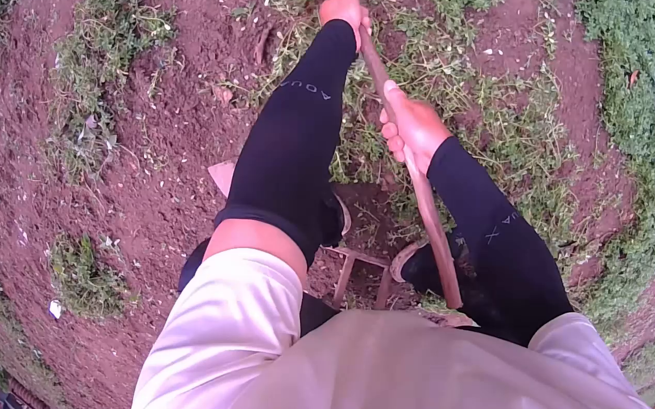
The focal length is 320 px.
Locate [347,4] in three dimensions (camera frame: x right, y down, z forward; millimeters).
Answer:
(20, -279, 380)

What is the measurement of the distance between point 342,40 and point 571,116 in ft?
2.209

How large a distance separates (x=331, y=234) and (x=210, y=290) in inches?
19.22

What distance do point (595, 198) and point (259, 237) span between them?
3.336 ft

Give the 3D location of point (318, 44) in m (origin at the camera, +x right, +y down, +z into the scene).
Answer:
(-0.015, -0.194, 0.353)

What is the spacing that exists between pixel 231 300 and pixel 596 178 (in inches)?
40.61

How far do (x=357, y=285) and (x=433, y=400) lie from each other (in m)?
0.703

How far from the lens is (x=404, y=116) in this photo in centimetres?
36.6

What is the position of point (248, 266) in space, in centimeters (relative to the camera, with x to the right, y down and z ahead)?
(-5.1, 3.9, 19.7)

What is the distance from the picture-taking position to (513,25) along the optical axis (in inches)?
21.31

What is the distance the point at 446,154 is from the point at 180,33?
0.638 m

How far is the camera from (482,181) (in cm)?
32.6

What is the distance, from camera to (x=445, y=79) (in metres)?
0.589

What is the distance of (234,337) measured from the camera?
171 mm

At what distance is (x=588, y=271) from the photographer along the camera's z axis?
90.1 cm

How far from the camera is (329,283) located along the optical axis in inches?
34.49

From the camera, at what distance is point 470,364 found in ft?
0.727

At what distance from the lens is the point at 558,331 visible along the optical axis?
0.233m
